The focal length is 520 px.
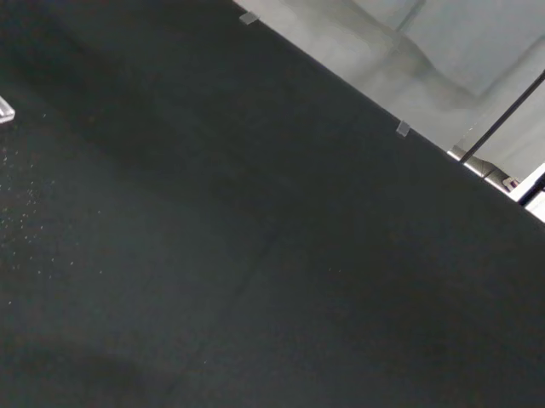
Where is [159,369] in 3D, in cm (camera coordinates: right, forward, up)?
(-8.2, 37.4, -11.8)

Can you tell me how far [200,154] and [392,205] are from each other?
0.841ft

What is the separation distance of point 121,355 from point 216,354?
73 mm

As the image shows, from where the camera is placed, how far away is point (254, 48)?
2.427 ft

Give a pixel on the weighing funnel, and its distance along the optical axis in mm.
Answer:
(4, 110), 450 mm

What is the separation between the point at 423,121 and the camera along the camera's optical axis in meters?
1.169

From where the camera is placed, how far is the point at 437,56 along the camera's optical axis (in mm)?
1057

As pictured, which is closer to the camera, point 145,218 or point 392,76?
point 145,218

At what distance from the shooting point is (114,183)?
463mm

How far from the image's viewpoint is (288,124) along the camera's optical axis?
65.9cm

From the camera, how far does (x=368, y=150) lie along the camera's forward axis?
28.01 inches

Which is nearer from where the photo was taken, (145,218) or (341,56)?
(145,218)

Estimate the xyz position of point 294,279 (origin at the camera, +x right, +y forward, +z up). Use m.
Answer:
(0.018, 0.493, -0.071)

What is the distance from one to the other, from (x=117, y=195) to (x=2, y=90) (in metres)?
0.143

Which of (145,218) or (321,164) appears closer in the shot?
(145,218)

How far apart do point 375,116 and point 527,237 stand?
284mm

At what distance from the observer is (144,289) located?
409 mm

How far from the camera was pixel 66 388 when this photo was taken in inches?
13.26
